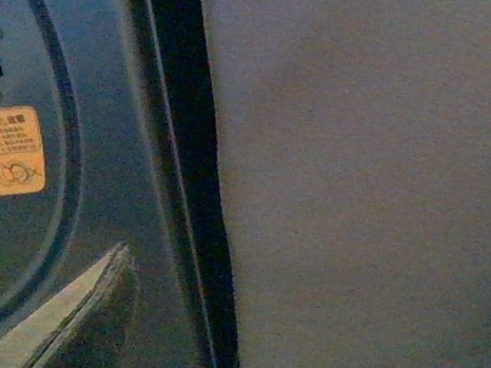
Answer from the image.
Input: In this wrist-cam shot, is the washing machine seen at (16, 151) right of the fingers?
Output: no
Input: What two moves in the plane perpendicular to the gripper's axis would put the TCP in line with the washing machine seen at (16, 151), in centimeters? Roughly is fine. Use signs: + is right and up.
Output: [-18, -11]
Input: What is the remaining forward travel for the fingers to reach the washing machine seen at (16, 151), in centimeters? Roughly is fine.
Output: 20
